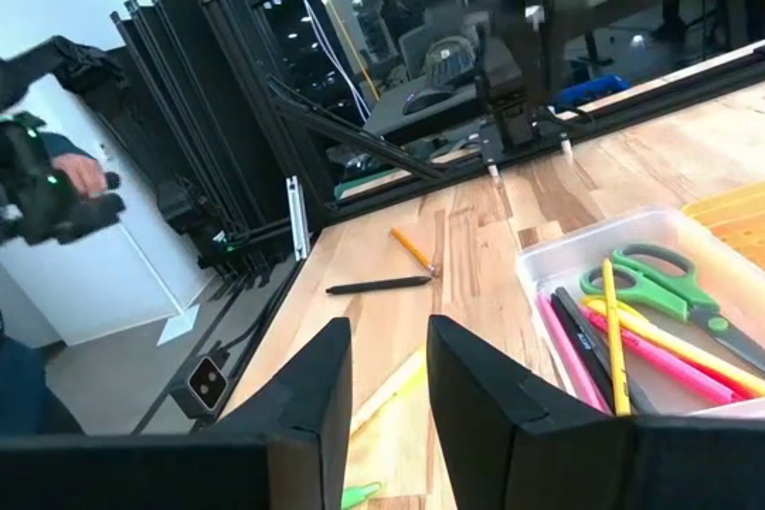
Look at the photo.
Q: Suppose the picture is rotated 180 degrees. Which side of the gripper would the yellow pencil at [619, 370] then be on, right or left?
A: left
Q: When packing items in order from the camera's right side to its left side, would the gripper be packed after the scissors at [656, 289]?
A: yes
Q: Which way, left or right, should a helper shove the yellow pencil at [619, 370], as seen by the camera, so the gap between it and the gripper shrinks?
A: left
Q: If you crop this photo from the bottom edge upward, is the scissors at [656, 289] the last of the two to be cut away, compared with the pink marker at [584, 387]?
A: yes
